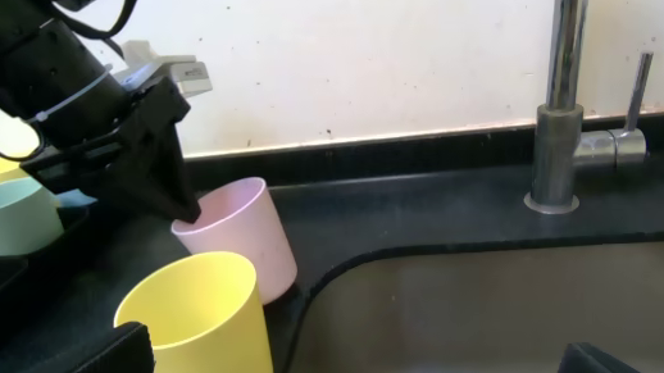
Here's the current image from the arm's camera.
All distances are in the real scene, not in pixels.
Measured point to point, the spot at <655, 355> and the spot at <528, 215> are 0.193 meters apart.
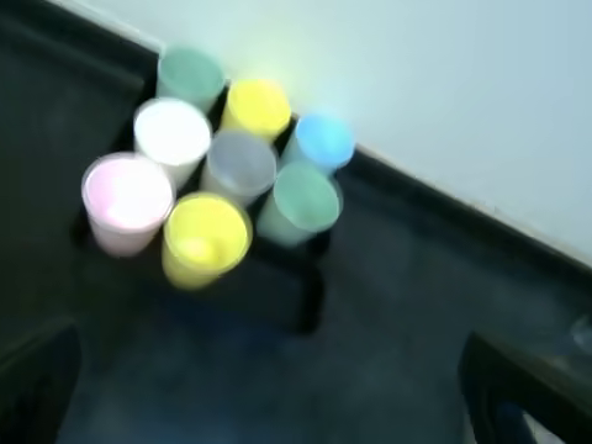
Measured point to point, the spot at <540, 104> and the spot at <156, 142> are 0.414 meters apart.
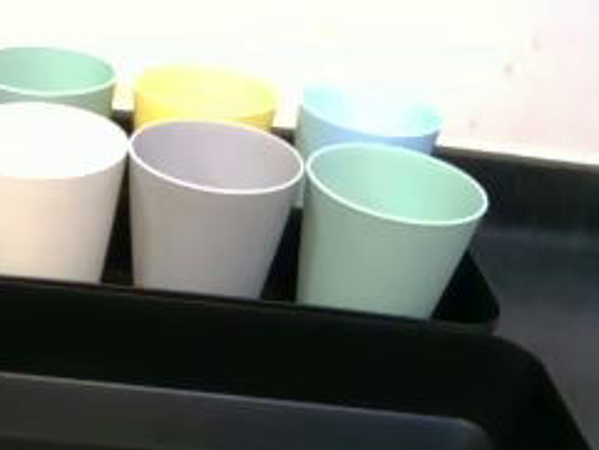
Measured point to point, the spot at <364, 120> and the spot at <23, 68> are 0.182 meters apart.
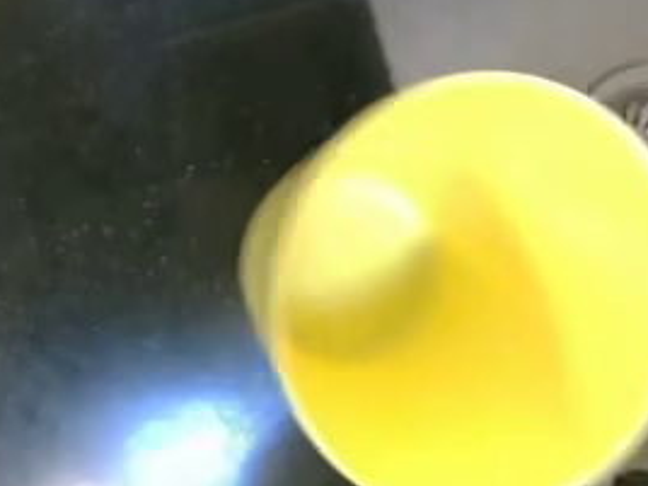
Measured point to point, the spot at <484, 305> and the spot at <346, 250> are 0.042 meters apart.
